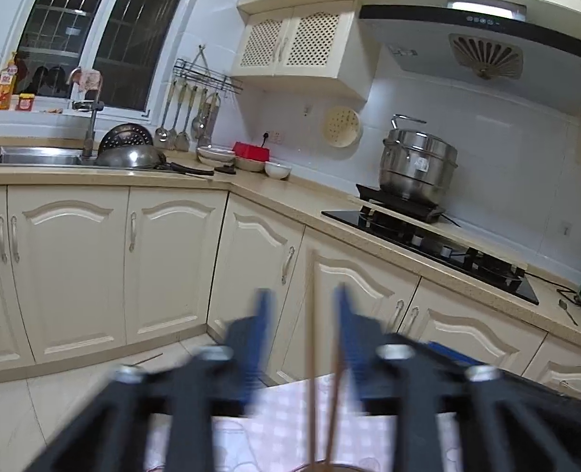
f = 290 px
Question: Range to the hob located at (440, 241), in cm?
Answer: 82.1 centimeters.

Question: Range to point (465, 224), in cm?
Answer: 114.0 centimeters.

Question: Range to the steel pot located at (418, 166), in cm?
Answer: 90.8 centimeters.

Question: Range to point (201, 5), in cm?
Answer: 119.4 centimeters.

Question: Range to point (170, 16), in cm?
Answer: 117.4 centimeters.

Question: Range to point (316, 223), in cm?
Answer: 92.8 centimeters.

